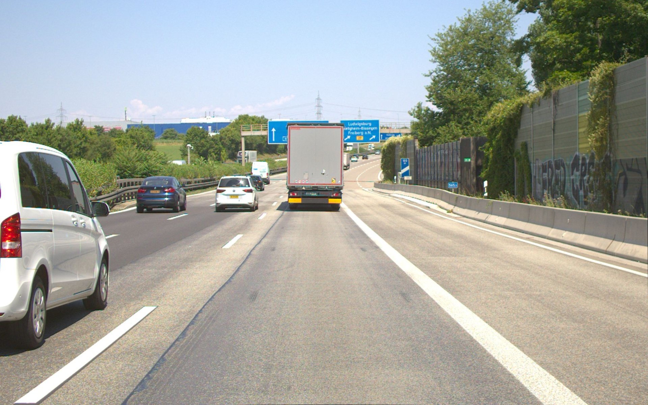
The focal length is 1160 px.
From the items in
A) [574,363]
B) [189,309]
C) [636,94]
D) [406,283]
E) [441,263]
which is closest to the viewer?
[574,363]

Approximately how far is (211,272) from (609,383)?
10.5 m

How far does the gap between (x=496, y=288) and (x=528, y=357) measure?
21.2 ft

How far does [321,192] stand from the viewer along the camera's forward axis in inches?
2010

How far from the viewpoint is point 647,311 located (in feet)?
44.8

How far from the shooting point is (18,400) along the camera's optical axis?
7.90 m

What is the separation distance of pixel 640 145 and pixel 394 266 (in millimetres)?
13510

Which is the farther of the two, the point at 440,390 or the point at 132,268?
the point at 132,268

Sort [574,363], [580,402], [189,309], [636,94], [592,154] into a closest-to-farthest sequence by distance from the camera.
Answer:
[580,402] < [574,363] < [189,309] < [636,94] < [592,154]

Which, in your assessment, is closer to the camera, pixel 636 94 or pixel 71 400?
pixel 71 400

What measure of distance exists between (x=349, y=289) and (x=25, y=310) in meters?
6.92

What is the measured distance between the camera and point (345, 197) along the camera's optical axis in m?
51.2

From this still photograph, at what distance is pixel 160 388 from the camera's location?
841 centimetres

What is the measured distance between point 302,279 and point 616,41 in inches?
1344

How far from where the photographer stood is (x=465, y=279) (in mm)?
17924

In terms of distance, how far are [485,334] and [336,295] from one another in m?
3.86

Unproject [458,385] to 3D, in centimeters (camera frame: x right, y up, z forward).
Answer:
(101, -138, 858)

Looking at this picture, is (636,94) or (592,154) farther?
(592,154)

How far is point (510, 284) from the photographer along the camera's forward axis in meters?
17.0

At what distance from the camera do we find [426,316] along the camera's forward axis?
42.3 feet

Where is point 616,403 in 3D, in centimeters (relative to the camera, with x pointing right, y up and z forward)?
(204, -141, 799)

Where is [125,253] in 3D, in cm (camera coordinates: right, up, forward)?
(-390, -109, 2294)

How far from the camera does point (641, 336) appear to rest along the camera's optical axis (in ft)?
37.2
